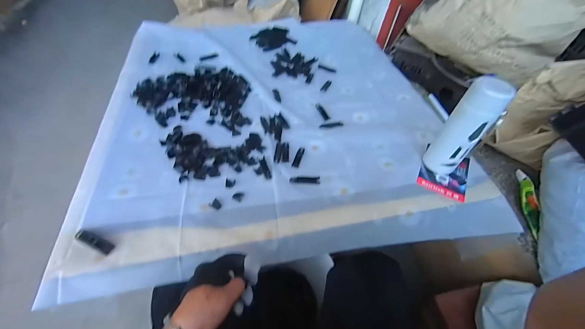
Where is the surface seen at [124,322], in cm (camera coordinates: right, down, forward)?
(-50.7, 47.8, 75.5)

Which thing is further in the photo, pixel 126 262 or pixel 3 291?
pixel 3 291

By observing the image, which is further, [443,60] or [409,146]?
[443,60]

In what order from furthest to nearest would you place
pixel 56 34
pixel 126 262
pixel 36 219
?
pixel 56 34, pixel 36 219, pixel 126 262

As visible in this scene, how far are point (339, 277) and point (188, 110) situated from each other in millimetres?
562

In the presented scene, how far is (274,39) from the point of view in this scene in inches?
36.90

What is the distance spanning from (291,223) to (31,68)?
1.632 meters

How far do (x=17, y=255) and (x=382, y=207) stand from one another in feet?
3.988

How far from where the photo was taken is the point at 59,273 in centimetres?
40.9

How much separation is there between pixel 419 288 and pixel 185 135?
0.922m

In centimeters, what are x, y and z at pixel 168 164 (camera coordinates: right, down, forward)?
(-27.6, 0.0, 55.4)

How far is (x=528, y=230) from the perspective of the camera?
2.012 feet

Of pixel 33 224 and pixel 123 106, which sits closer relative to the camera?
pixel 123 106

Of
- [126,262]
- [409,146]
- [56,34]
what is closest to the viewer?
[126,262]

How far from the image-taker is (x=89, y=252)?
0.429 m

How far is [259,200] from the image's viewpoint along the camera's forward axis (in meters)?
0.511

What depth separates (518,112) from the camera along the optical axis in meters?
0.711

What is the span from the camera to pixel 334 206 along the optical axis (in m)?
0.511

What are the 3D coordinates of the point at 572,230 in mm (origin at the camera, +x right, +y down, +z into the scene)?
(562, 132, 502)

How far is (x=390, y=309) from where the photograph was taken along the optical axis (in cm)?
48.9

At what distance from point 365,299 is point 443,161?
34.0 cm

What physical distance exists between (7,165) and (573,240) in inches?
72.60

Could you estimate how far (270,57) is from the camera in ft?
2.829
